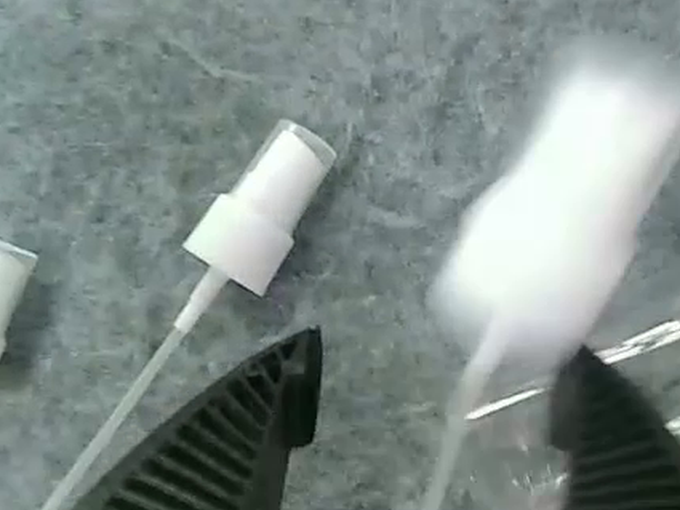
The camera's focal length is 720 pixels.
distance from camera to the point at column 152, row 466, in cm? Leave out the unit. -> 10.3
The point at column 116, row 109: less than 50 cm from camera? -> Yep.
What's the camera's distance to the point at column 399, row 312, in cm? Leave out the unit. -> 18.4
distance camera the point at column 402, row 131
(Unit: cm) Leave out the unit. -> 19.7
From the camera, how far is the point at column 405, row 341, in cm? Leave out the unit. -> 18.2
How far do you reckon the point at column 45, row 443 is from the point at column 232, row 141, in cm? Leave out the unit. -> 9.6
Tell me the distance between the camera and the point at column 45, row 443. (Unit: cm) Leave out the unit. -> 20.1
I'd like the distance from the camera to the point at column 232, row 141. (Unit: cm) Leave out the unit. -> 20.6
